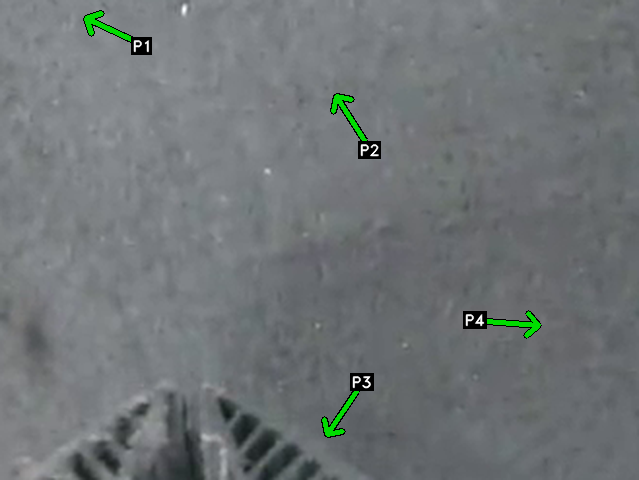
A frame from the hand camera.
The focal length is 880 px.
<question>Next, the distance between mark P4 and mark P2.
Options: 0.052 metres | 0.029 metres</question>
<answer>0.052 metres</answer>
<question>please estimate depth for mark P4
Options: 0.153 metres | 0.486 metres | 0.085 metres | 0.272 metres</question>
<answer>0.153 metres</answer>
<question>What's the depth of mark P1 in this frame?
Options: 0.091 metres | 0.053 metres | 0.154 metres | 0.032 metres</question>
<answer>0.154 metres</answer>
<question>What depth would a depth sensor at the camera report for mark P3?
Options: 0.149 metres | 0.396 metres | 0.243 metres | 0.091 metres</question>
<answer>0.149 metres</answer>
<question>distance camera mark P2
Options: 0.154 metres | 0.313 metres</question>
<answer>0.154 metres</answer>
